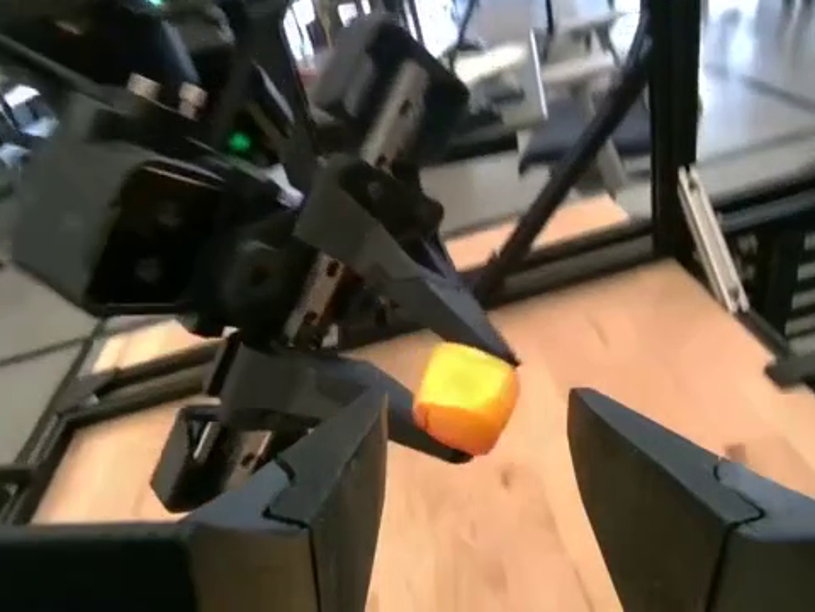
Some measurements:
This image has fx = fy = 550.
How distant is the fruit near (x=466, y=400) from the gripper fingertips? I need it in cm. Reply in plain English.
Measured from the fingertips, the fruit near (x=466, y=400) is 2.7 cm away.
